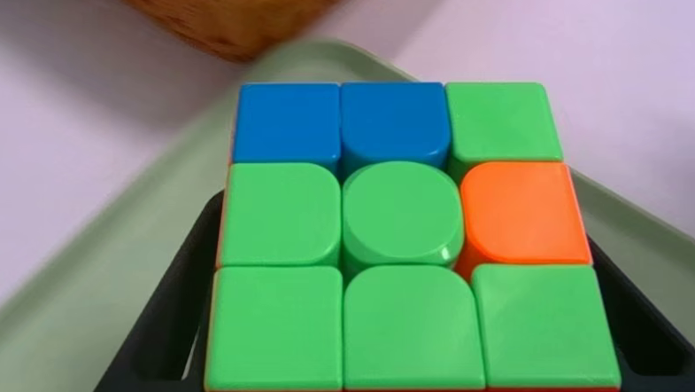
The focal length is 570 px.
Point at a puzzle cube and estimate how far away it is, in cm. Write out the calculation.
Position in the image: (402, 212)
Edge pixels: (343, 223), (461, 209)
Size in pixels = sqrt((461 - 343)^2 + (223 - 209)^2) = 119 px
True size: about 1.9 cm
Depth = focal length * true size / size in pixels = 570 * 1.9 / 119 = 9.1 cm
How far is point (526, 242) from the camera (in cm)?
9.0
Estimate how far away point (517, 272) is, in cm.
8.7
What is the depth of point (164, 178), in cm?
24.5
